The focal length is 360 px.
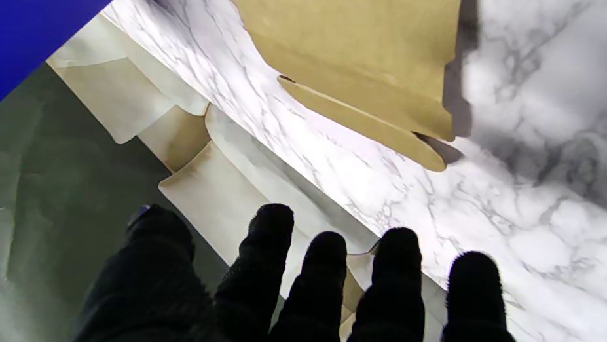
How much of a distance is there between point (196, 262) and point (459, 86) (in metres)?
0.593

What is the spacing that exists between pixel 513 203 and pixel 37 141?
2.689 feet

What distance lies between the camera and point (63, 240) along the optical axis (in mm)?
620

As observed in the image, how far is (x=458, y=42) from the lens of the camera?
5.81 inches

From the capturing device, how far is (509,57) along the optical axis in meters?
0.137

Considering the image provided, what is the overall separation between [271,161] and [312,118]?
397 millimetres

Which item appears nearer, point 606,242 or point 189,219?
point 606,242

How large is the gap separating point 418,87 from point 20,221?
0.739 meters

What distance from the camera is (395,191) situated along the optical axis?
297 millimetres

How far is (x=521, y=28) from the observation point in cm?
12.6

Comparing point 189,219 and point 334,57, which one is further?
point 189,219

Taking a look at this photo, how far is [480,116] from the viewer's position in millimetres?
169

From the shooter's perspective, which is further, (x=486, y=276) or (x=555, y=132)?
(x=555, y=132)

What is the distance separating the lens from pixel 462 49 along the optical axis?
148 millimetres

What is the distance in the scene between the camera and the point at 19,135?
0.693m

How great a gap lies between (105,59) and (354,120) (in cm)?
77.5

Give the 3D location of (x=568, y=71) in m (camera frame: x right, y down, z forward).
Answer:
(0.090, -0.034, 0.126)

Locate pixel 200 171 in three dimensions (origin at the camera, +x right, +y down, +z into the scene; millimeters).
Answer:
(-212, 2, 725)

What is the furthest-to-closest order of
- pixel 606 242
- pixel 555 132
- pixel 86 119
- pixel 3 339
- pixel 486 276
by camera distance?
pixel 86 119
pixel 3 339
pixel 606 242
pixel 555 132
pixel 486 276

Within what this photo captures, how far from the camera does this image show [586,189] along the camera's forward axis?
0.158 metres

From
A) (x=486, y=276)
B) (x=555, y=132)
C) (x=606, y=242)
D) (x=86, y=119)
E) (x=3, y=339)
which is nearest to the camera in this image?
(x=486, y=276)

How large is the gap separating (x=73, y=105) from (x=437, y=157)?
2.595ft

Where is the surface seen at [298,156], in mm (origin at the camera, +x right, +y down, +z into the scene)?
(-6, -16, 401)
